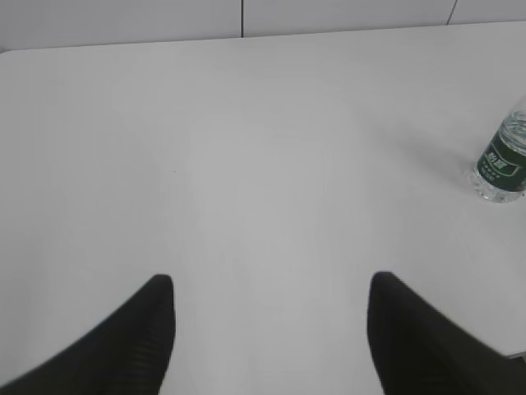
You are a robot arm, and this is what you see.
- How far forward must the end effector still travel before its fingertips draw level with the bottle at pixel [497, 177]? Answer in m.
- Roughly 0.287 meters ahead of the tips.
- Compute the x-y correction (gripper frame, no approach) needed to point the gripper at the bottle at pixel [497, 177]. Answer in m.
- Move the gripper 0.230 meters right and 0.062 meters down.
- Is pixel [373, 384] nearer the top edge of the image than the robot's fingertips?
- No.
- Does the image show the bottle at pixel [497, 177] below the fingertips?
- No.
